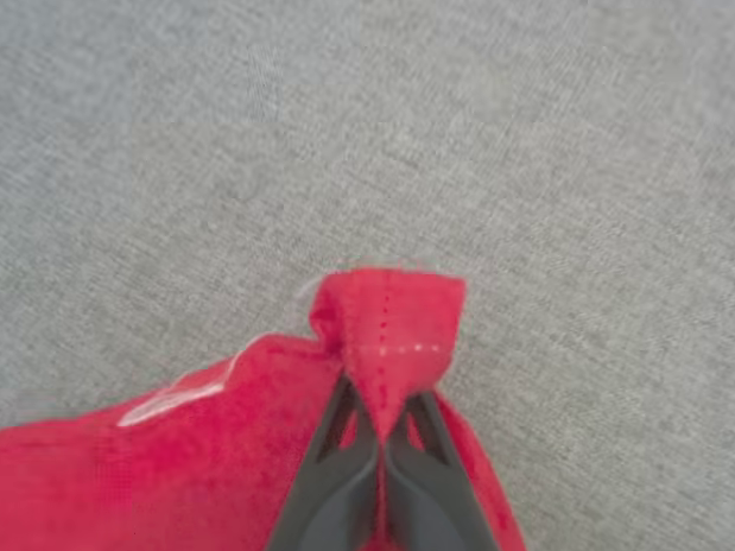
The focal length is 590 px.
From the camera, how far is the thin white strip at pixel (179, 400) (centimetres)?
Roughly 13.9 cm.
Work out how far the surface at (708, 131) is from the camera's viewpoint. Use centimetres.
The surface at (708, 131) sits about 16.2 cm away.
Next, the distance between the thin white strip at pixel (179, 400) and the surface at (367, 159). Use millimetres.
About 79 mm, straight-line.
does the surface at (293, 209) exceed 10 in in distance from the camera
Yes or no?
No.
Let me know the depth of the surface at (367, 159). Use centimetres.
That's 15.9 cm.
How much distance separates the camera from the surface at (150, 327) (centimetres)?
It's roughly 14.9 cm from the lens.
